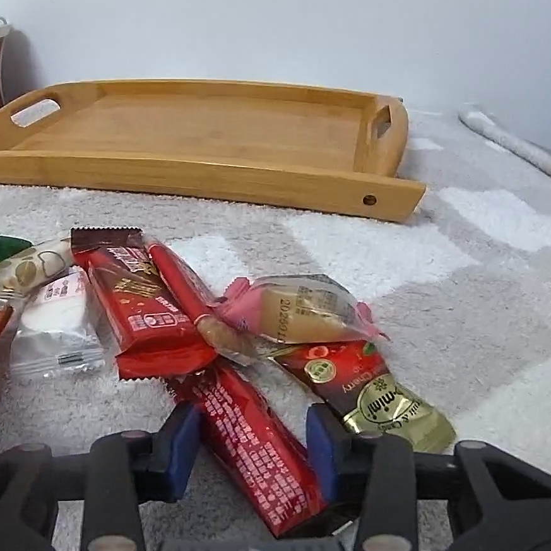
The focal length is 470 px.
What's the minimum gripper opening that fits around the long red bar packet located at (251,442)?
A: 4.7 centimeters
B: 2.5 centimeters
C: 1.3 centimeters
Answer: B
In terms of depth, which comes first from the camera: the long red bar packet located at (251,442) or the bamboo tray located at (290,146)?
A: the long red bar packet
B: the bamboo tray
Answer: A
